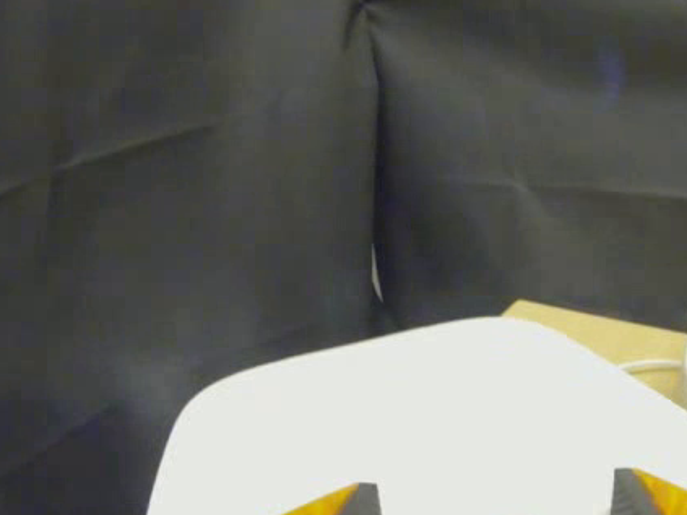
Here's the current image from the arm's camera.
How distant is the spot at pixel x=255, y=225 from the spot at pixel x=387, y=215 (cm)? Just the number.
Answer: 22.9
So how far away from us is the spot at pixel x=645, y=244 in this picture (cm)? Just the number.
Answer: 59.1
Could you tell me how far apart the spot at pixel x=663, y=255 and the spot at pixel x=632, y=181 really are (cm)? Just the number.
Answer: 12.2
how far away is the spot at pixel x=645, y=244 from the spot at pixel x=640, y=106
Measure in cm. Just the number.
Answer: 20.8
